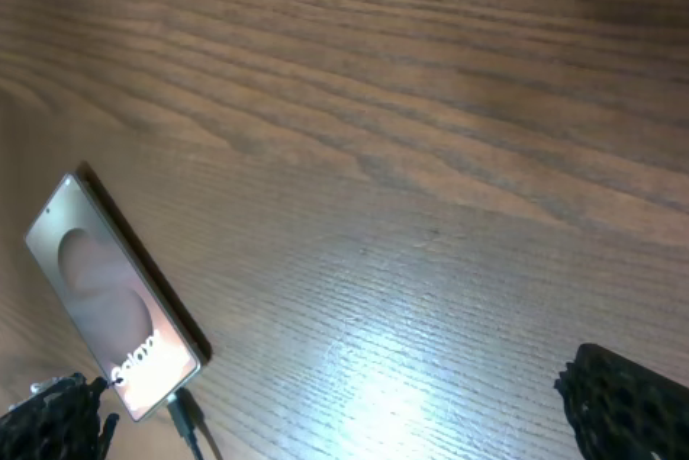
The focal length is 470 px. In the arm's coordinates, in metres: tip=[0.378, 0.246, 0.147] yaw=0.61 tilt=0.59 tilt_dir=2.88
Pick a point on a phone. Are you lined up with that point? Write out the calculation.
Phone: at (126, 324)
Spot straight below the gripper: (437, 302)
Error right in the image ≈ -0.199 m
Error up in the image ≈ -0.026 m
Image right, in the arm's axes = (cos(yaw), sin(yaw)) = (cos(0.61), sin(0.61)) = (0.820, 0.573)
Image up, in the arm's axes = (-sin(yaw), cos(yaw)) = (-0.573, 0.820)
Move = error right × image right + error up × image up = -0.199 × (0.820, 0.573) + (-0.026) × (-0.573, 0.820) = (-0.148, -0.135) m
New position = tip + move = (0.378, 0.246) + (-0.148, -0.135) = (0.230, 0.111) m
Length of the move = √((-0.148)² + (-0.135)²) = 0.200 m
Lined up (within 0.02 m)? 0.200 ≥ 0.02, so no
